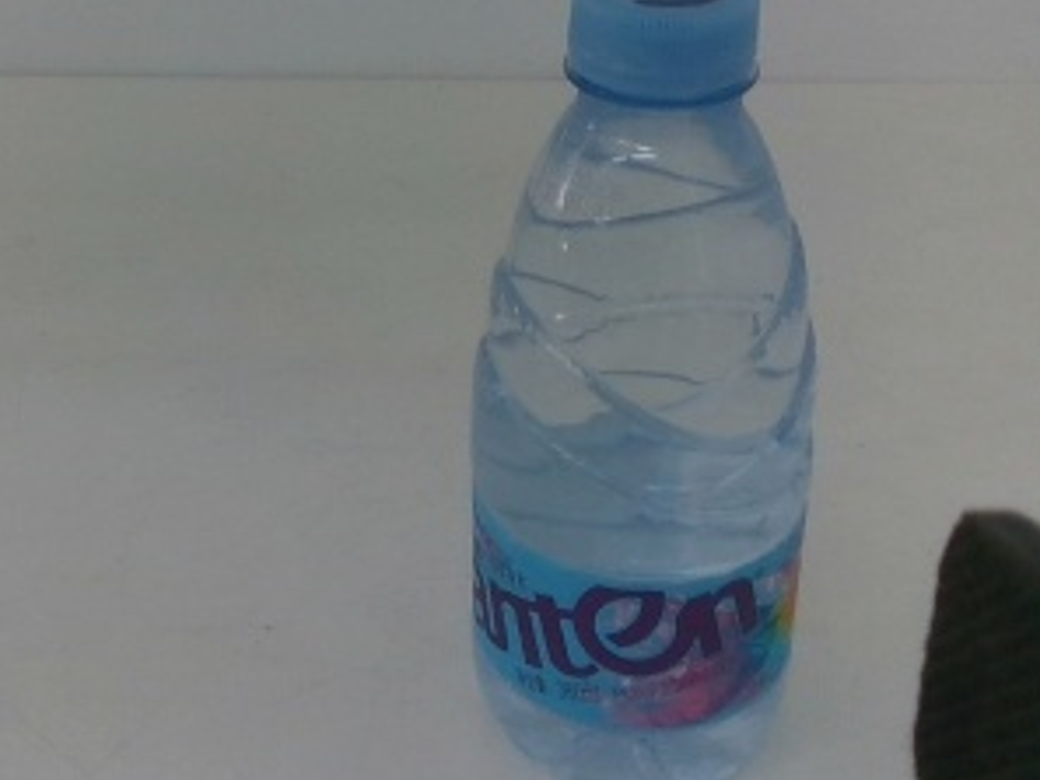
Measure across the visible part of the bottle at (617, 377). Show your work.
True span: about 5.9 cm
Endpoints: (477, 377), (810, 377)
Span in the image = 810 - 477 = 333 px
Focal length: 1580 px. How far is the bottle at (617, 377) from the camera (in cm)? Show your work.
Depth = focal length * true span / span in the image = 1580 * 5.9 / 333 = 28.0 cm
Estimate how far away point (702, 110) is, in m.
0.255
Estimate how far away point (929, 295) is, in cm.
48.5
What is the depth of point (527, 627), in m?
0.294
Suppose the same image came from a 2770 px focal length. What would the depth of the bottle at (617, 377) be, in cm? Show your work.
Depth = focal length * true span / span in the image = 2770 * 5.9 / 333 = 49.1 cm
